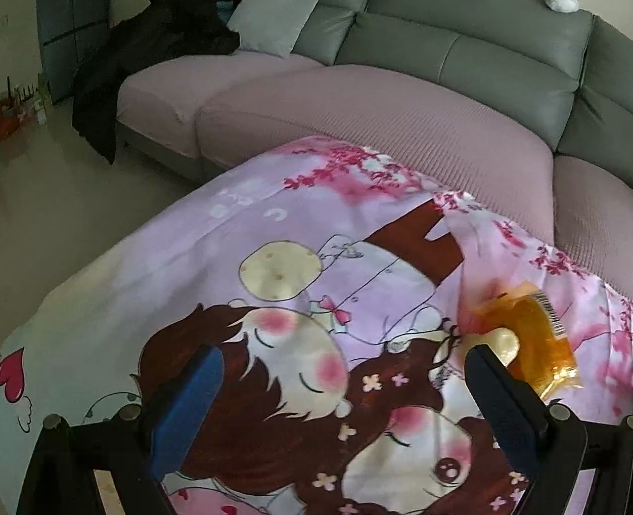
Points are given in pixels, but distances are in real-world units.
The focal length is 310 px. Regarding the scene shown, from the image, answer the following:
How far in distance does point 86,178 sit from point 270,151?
48.49 inches

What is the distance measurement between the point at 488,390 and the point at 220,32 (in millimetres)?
1194

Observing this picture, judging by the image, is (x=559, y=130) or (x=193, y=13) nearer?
(x=559, y=130)

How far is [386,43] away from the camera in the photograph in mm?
816

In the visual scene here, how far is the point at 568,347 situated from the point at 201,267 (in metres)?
0.31

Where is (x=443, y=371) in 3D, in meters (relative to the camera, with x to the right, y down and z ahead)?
(0.093, 0.085, 0.207)

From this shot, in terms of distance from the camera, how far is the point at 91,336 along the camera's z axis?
19.4cm

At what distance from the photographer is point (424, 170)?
0.41m

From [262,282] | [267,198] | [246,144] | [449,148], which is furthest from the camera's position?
[246,144]

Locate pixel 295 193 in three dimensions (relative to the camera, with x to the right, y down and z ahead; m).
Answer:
(-0.023, -0.068, 0.326)

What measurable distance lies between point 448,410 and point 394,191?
24.2 cm

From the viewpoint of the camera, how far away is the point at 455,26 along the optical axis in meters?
0.70

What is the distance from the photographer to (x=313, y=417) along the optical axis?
0.18m

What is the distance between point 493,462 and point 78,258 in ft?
3.82

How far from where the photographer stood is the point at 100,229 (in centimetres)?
91.6

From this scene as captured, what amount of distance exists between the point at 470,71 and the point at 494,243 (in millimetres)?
704

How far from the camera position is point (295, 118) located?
53.7 centimetres

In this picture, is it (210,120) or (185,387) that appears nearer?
(185,387)

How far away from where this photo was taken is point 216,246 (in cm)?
26.7

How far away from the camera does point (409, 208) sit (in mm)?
323

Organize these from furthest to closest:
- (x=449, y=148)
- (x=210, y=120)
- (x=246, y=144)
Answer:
(x=210, y=120)
(x=246, y=144)
(x=449, y=148)

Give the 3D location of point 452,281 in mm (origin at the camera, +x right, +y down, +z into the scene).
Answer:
(119, 21, 254)

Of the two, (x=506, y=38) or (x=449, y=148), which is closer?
(x=449, y=148)
